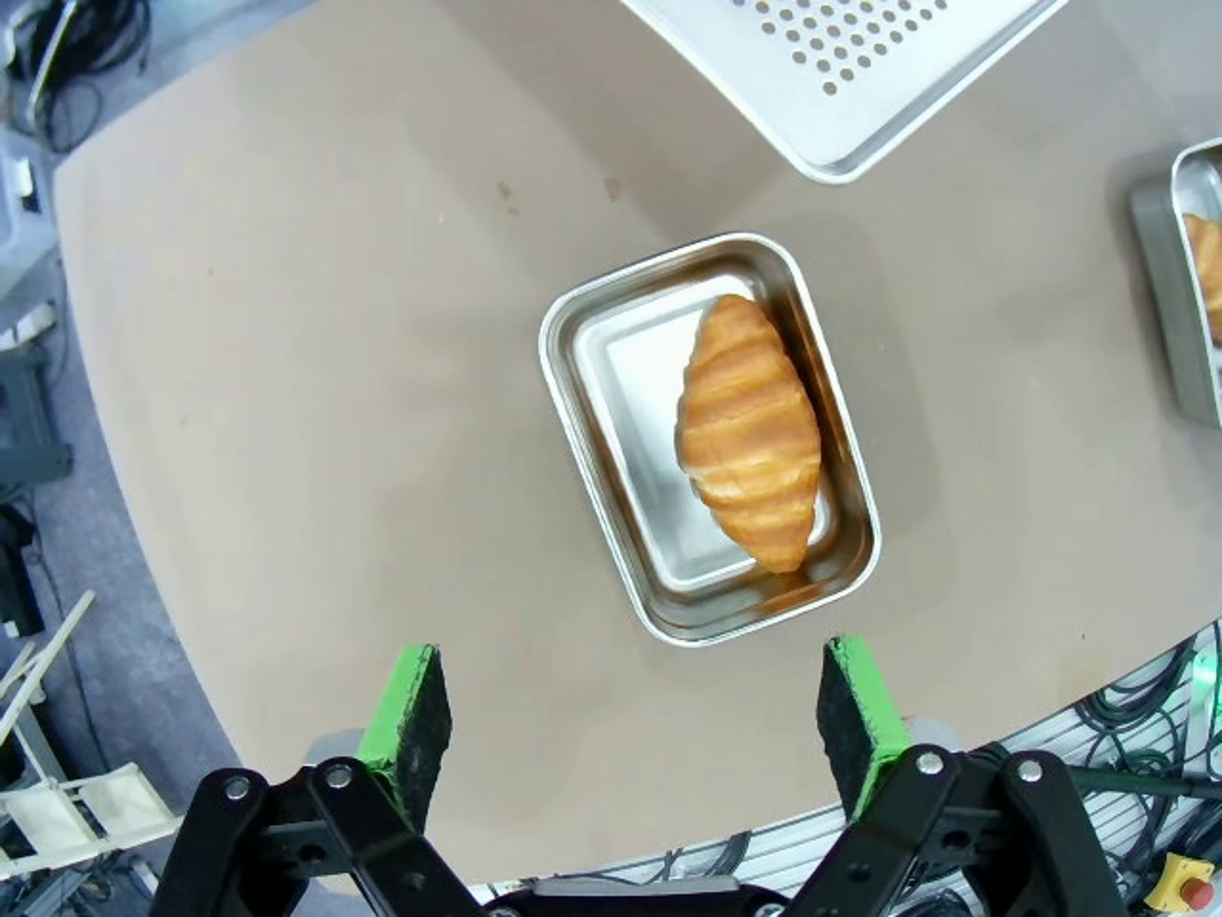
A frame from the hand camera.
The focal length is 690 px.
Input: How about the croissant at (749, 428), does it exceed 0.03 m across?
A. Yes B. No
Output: A
